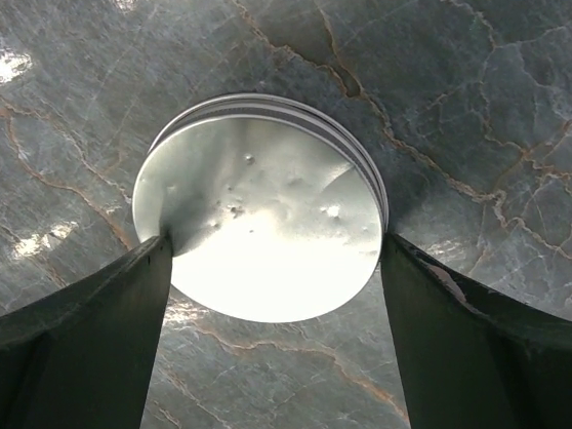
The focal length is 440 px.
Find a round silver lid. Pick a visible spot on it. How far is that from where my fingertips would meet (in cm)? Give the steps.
Where the fingertips would meet: at (273, 246), depth ≈ 14.9 cm
Round silver lid: at (258, 187), depth ≈ 13.4 cm
Ahead = object depth - fingertip depth = 13.4 - 14.9 = -1.5 cm
Right of the fingertips ≈ -0.4 cm
Down from the fingertips ≈ -2.0 cm
Straight-line distance = √(ahead² + right² + down²) = √((-1.5)² + (-0.4)² + (-2.0)²) = 2.5 cm
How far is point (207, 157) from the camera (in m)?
0.131
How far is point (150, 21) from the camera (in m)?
0.124
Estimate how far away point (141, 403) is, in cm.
11.9
